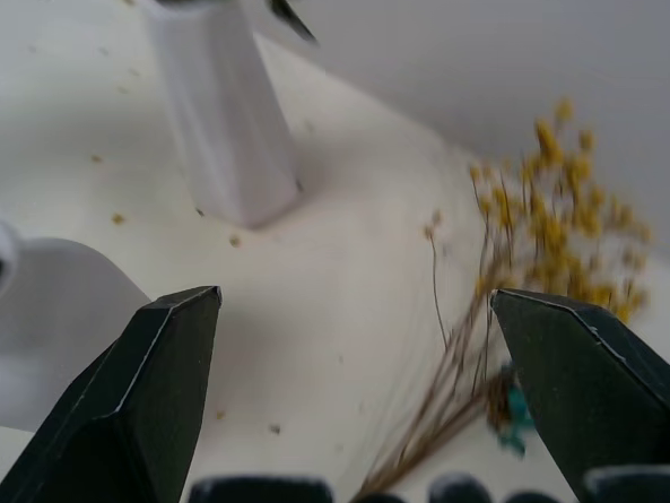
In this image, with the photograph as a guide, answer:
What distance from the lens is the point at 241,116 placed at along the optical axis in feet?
0.793

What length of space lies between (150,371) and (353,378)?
0.211 metres

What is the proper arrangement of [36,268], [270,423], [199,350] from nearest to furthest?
[199,350], [36,268], [270,423]

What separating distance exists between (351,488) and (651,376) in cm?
20.4

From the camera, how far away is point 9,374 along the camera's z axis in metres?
0.147

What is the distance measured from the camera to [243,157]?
10.22 inches

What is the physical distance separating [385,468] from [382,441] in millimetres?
14

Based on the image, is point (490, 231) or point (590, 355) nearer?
point (590, 355)

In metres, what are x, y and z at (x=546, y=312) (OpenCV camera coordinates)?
(0.039, 0.011, 0.084)

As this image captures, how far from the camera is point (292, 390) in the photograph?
0.260 metres

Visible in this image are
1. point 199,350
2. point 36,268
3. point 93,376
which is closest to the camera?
point 93,376

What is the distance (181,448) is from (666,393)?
0.242 feet

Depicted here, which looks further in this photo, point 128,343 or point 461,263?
point 461,263

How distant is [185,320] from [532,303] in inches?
2.61

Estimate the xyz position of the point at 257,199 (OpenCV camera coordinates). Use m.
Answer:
(-0.050, -0.033, 0.286)

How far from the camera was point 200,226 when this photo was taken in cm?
31.6

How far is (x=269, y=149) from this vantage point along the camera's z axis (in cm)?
27.0

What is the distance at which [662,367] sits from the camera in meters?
0.065

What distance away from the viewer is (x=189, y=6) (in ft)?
0.646

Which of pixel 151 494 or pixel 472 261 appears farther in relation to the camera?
pixel 472 261

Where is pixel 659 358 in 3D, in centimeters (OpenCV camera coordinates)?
(4.8, 1.6, 6.7)

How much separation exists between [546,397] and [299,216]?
254 mm

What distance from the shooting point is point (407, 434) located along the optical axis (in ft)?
0.813
